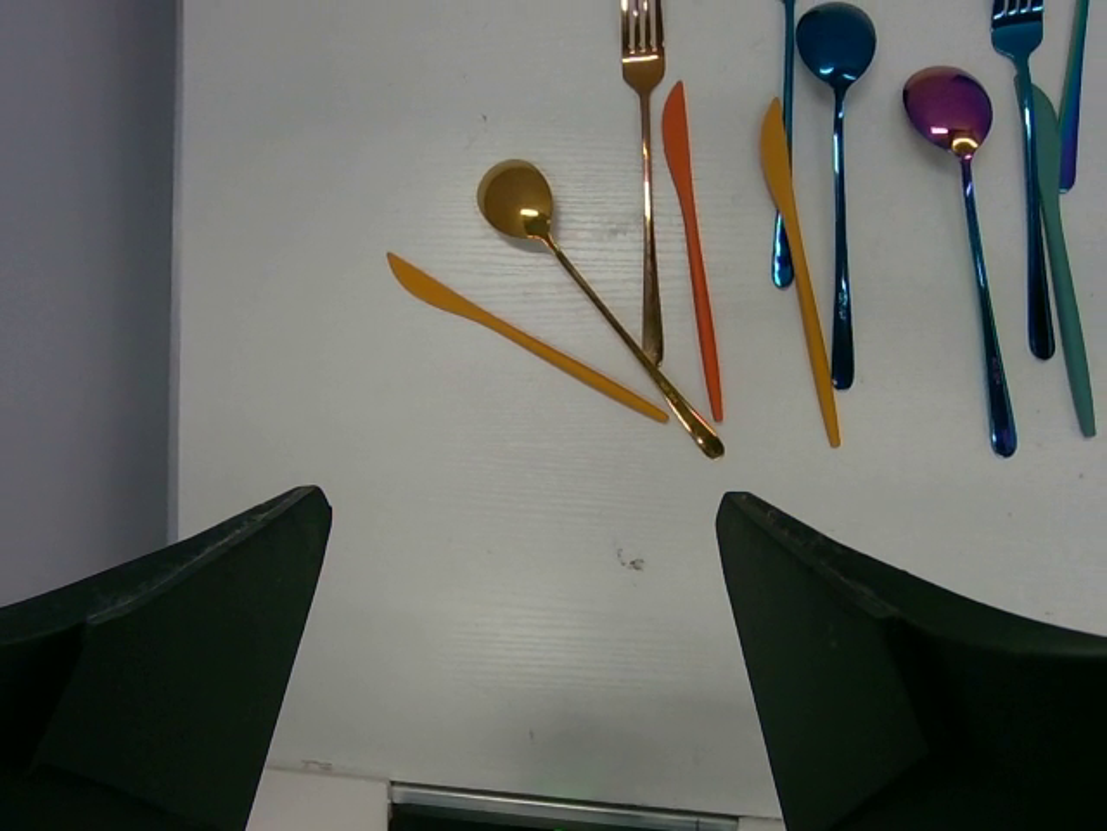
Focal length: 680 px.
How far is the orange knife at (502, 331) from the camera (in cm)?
39.3
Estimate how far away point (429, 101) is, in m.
0.391
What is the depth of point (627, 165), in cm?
37.4
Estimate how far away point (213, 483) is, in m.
0.414
